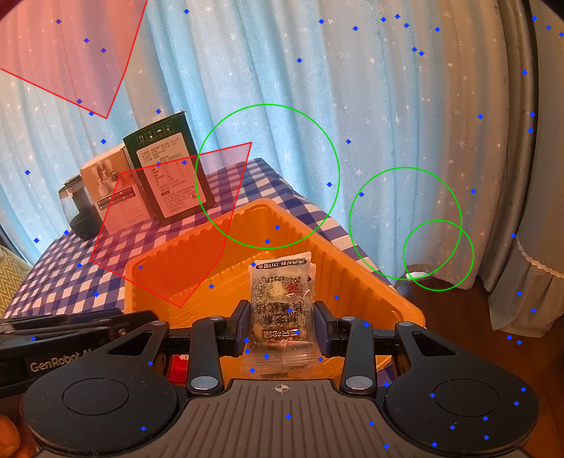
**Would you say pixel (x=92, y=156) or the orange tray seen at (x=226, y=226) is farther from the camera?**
Pixel (x=92, y=156).

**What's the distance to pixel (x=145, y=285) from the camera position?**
Around 29.9 cm.

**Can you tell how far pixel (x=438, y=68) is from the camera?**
Around 60.5 cm.

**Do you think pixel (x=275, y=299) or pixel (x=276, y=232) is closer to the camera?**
Pixel (x=275, y=299).

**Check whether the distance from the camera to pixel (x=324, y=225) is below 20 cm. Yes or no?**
No.

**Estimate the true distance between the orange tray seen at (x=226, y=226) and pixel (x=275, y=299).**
Around 21.7 cm.

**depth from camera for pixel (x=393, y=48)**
Around 56.6 cm.

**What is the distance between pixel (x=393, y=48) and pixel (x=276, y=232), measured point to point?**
Around 69.4 cm.

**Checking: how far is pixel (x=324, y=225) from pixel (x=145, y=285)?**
Around 26.5 cm.

